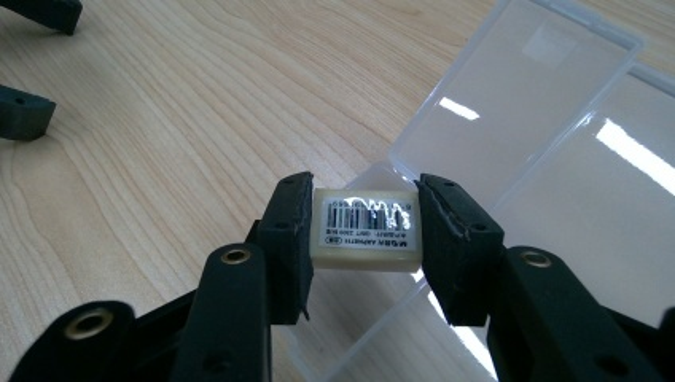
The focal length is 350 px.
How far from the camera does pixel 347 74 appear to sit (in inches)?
7.51

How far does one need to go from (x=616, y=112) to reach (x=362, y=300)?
0.174 m

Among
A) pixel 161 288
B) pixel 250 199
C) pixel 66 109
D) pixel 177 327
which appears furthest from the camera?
pixel 66 109

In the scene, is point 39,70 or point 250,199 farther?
point 39,70

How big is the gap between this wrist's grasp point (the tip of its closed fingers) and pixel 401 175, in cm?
5.0

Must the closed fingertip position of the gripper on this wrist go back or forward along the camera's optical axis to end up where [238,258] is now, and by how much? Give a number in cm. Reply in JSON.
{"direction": "back", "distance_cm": 4.1}

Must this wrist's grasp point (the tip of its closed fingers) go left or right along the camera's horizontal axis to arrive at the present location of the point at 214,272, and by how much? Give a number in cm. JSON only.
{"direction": "left", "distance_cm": 3.2}

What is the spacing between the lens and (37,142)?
157 millimetres

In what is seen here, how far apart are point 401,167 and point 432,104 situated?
0.152 ft

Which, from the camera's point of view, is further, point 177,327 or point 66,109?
point 66,109

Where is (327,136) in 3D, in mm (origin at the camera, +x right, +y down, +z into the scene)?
(-5, -26, 166)

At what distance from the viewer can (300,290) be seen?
0.253 ft

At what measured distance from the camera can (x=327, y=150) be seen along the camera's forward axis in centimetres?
16.2

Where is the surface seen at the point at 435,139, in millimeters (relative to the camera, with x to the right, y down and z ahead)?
(48, -25, 168)

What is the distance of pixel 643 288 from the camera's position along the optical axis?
0.437ft

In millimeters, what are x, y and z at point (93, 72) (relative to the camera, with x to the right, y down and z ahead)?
(-130, -63, 183)

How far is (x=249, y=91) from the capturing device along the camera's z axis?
0.591 feet

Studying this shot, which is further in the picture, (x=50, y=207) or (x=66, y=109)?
(x=66, y=109)

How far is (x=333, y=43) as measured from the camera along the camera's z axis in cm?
20.4

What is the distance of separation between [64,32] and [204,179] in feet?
0.459

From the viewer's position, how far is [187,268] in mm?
130

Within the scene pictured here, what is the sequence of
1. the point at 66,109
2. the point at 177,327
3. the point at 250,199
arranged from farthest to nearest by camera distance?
the point at 66,109 → the point at 250,199 → the point at 177,327

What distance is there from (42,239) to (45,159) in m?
0.041

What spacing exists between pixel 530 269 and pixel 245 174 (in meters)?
0.118

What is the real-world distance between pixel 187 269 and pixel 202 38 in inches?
5.52

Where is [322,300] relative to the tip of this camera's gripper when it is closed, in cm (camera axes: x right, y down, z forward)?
(-1.4, 3.3, 1.3)

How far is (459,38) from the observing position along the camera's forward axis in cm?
21.2
